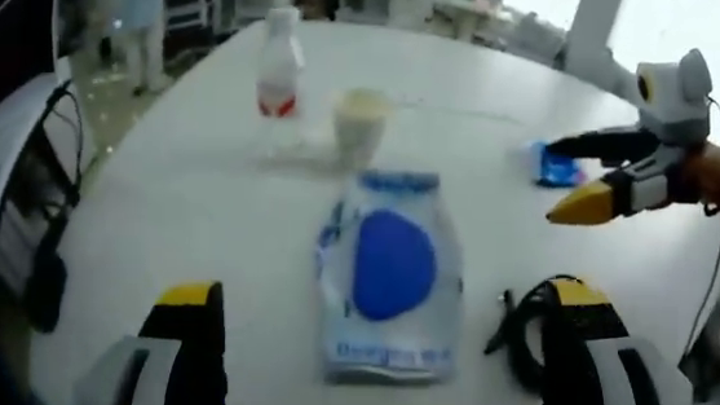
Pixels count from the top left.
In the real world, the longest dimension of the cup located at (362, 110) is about 95 millimeters.
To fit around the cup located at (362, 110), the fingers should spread 54 millimeters.
